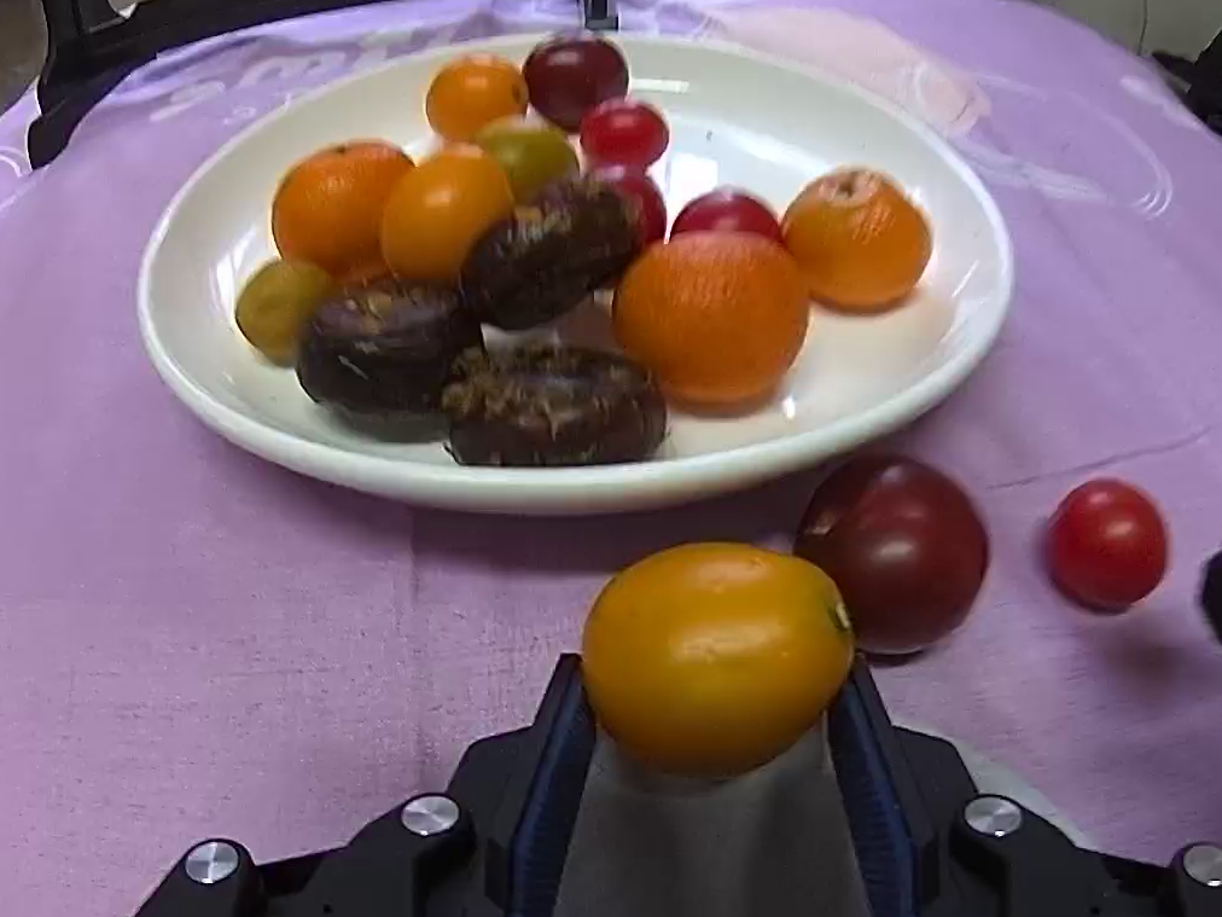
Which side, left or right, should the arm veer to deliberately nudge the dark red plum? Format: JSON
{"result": "right"}
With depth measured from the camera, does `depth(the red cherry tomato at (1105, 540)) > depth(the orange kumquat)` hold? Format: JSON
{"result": "yes"}
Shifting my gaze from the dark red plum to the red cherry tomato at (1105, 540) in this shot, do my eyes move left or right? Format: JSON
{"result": "right"}
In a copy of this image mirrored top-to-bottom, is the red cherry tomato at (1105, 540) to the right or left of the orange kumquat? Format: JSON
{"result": "right"}
